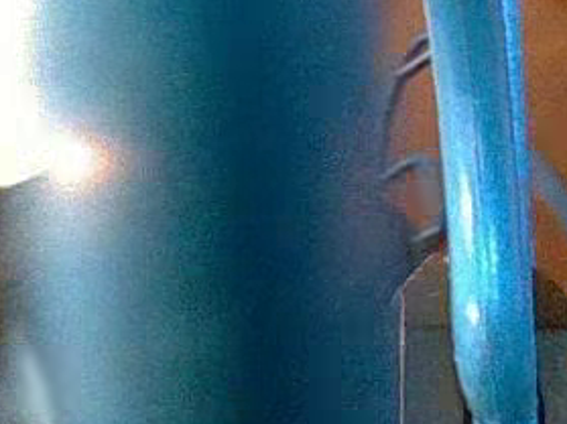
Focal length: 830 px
- the spot at pixel column 334, row 394 depth: 5 centimetres.
- Euclidean distance the spot at pixel column 78, row 197 to the spot at pixel column 334, row 394: 2 centimetres.
- the spot at pixel column 273, row 416 camera depth: 5 centimetres.
- the spot at pixel column 59, row 126 depth value: 5 centimetres.
- measured depth of the spot at pixel column 194, row 177: 5 centimetres.
- the spot at pixel column 320, row 76 depth (from camera): 5 centimetres.
